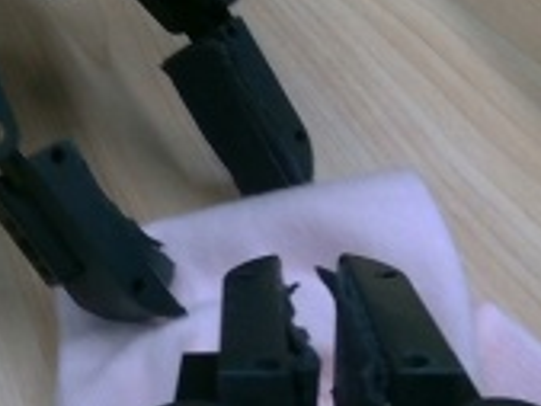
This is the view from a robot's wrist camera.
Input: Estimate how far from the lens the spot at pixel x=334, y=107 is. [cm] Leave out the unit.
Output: 19.6
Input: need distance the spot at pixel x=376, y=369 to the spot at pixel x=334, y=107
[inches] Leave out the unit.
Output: 5.2
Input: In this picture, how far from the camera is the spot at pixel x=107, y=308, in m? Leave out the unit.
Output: 0.126
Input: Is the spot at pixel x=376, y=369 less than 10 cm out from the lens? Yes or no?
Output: yes
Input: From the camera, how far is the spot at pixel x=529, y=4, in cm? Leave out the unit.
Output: 23.2
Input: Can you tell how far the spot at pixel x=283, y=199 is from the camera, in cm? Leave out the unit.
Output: 14.2
